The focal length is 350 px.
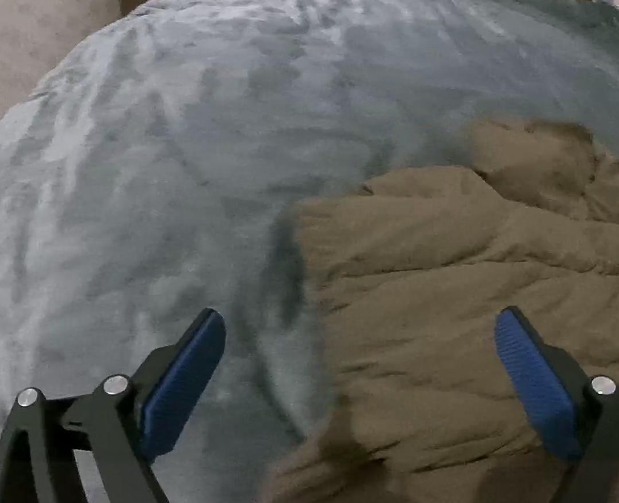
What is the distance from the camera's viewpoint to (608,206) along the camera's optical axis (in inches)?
10.22

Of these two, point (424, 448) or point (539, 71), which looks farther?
point (539, 71)

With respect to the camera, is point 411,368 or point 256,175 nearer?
point 411,368

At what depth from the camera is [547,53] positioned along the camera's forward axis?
62.3cm

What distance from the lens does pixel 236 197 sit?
0.294 metres

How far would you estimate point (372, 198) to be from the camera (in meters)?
0.251

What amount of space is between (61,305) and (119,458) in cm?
22.1

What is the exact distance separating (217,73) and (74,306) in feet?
1.091

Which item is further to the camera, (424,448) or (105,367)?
(105,367)

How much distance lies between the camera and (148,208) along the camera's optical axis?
280 millimetres

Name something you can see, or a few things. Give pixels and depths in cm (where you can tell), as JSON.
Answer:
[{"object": "large brown quilted jacket", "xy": [503, 286]}, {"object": "grey bedspread", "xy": [186, 148], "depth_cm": 32.4}]

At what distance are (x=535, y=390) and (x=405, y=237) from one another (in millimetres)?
154

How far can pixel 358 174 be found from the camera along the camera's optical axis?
0.321 meters

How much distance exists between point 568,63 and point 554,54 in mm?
46

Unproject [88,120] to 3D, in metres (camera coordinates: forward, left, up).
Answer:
(0.355, 0.281, 0.151)

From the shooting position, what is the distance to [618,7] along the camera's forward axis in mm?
855

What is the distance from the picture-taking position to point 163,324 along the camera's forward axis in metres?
0.223

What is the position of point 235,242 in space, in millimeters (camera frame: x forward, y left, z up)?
(267, 57, 7)
